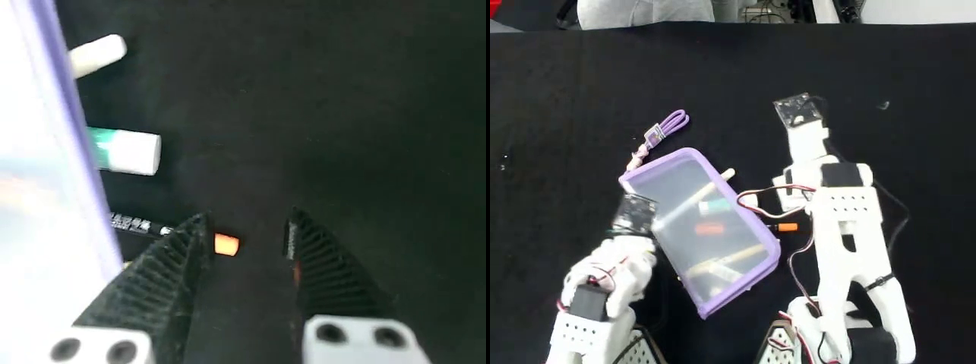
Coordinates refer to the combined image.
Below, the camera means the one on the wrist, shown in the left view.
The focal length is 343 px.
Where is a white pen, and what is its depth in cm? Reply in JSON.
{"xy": [97, 55], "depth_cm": 17.2}
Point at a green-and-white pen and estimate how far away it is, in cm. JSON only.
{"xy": [125, 150], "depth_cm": 17.6}
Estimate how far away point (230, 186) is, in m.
0.191
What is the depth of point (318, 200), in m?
0.195
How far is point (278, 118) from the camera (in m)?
0.186
